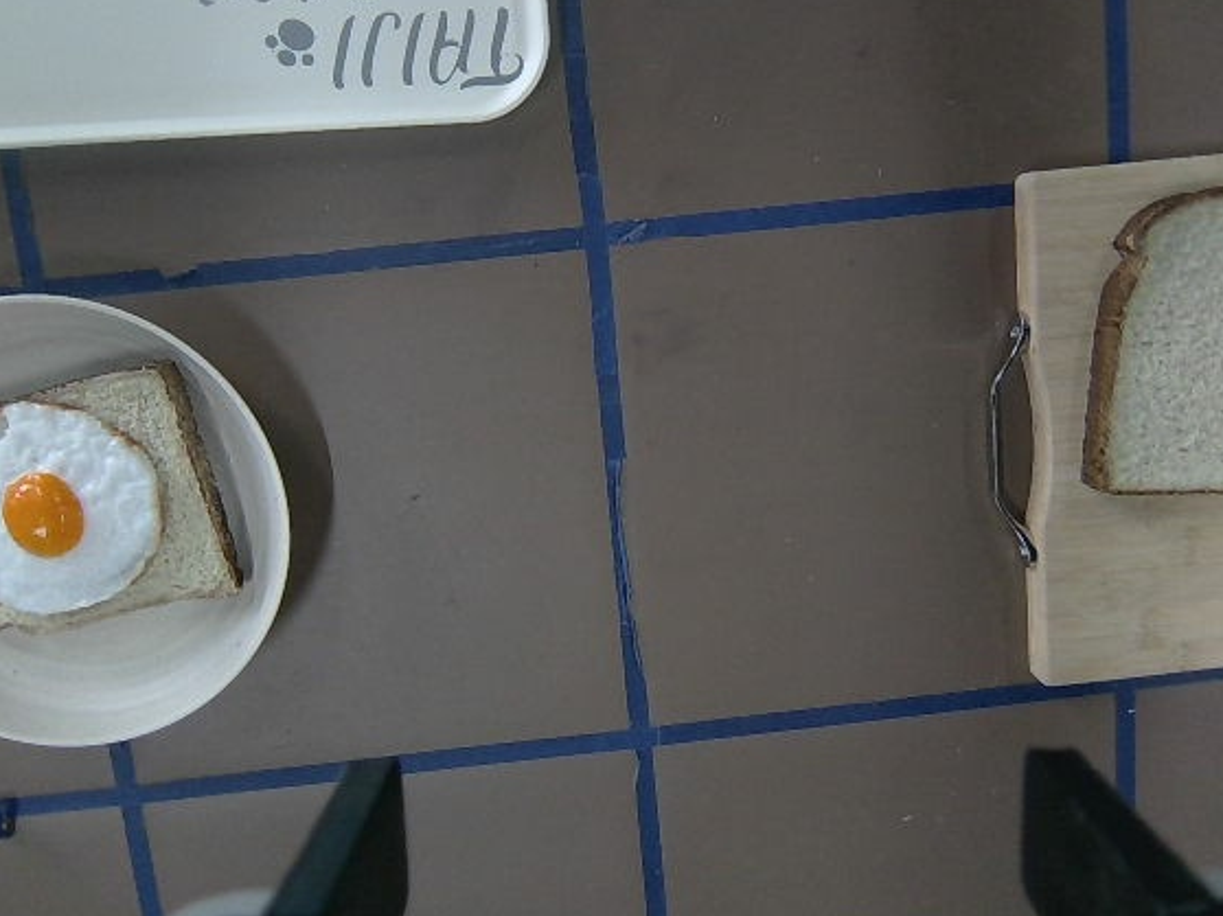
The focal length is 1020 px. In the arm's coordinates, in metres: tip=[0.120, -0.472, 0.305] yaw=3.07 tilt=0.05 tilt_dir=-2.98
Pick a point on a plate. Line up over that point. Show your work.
Plate: at (117, 678)
Where the gripper would land: (627, 470)
Error right in the picture: about -0.234 m
Error up in the picture: about -0.088 m
Picture right, in the arm's axes = (cos(yaw), sin(yaw)) = (cos(3.07), sin(3.07)) = (-0.997, 0.072)
Picture up, in the arm's axes = (-sin(yaw), cos(yaw)) = (-0.072, -0.997)
Move = error right * picture right + error up * picture up = -0.234 * (-0.997, 0.072) + (-0.088) * (-0.072, -0.997) = (0.240, 0.071) m
Goal = tip + move = (0.120, -0.472) + (0.240, 0.071) = (0.360, -0.401) m
Length of the move = sqrt(0.240^2 + 0.071^2) = 0.250 m
Lined up before moving (within 0.02 m)? 0.250 >= 0.02, so no
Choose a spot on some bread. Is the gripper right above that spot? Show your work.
Bread: at (1208, 367)
Where the gripper would land: (627, 470)
Error right in the picture: about 0.254 m
Error up in the picture: about 0.042 m
Picture right, in the arm's axes = (cos(yaw), sin(yaw)) = (cos(3.07), sin(3.07)) = (-0.997, 0.072)
Picture up, in the arm's axes = (-sin(yaw), cos(yaw)) = (-0.072, -0.997)
Move = error right * picture right + error up * picture up = 0.254 * (-0.997, 0.072) + 0.042 * (-0.072, -0.997) = (-0.256, -0.024) m
Goal = tip + move = (0.120, -0.472) + (-0.256, -0.024) = (-0.136, -0.496) m
Length of the move = sqrt((-0.256)^2 + (-0.024)^2) = 0.257 m
Lined up (within 0.02 m)? 0.257 >= 0.02, so no
